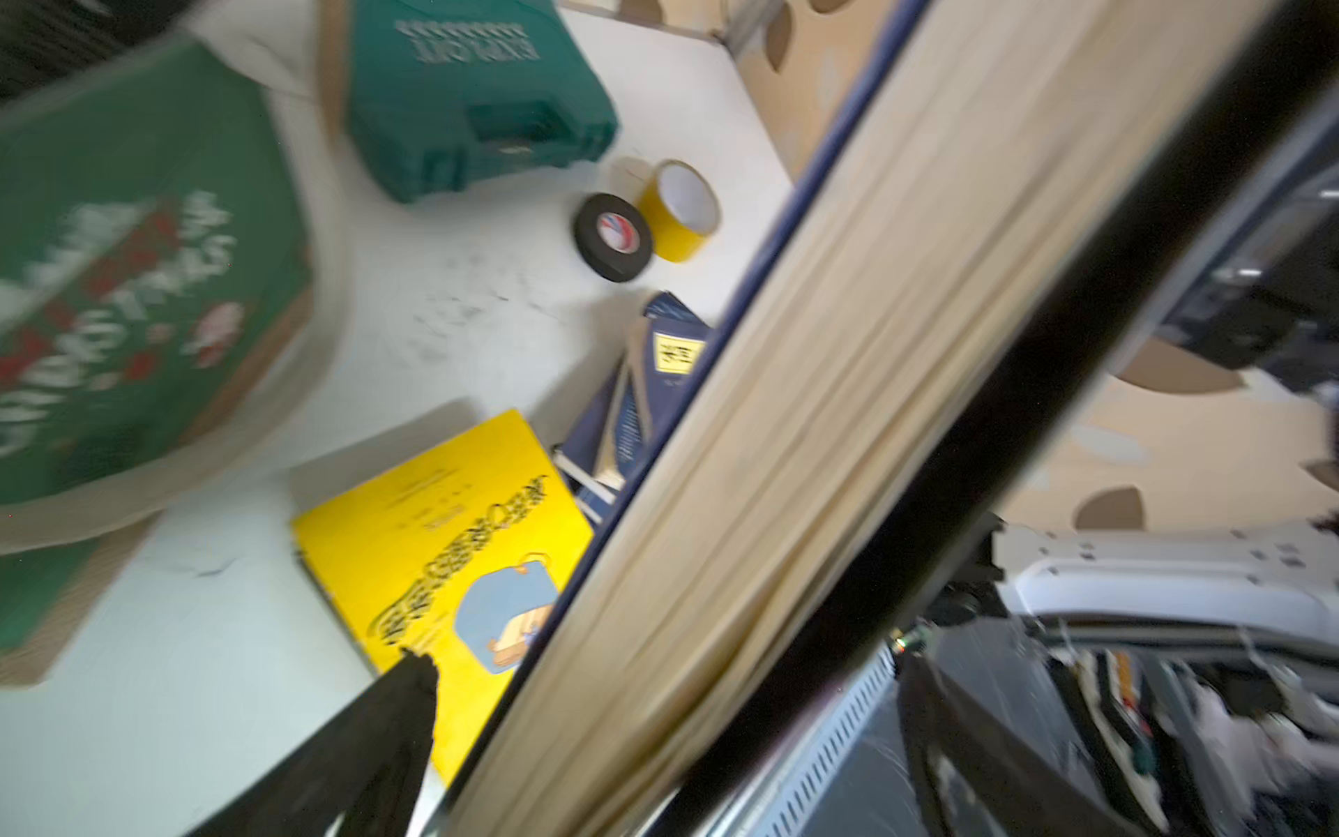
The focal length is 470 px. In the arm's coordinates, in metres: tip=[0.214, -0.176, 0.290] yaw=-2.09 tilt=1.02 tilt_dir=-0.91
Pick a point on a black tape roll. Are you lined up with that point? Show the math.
Black tape roll: pixel (611, 236)
Where the gripper would land if lowered vertically: (456, 662)
Gap right in the picture ≈ 0.084 m
Gap up in the picture ≈ 0.359 m
Picture right, in the arm's axes = (cos(yaw), sin(yaw)) = (cos(-2.09), sin(-2.09)) = (-0.496, -0.868)
Picture up, in the arm's axes = (-sin(yaw), cos(yaw)) = (0.868, -0.496)
Move = gap right · picture right + gap up · picture up = 0.084 · (-0.496, -0.868) + 0.359 · (0.868, -0.496) = (0.270, -0.251) m
New position = tip + move = (0.214, -0.176) + (0.270, -0.251) = (0.484, -0.427) m
Distance to move = √(0.270² + (-0.251)²) = 0.369 m
Lined up (within 0.02 m)? 0.369 ≥ 0.02, so no
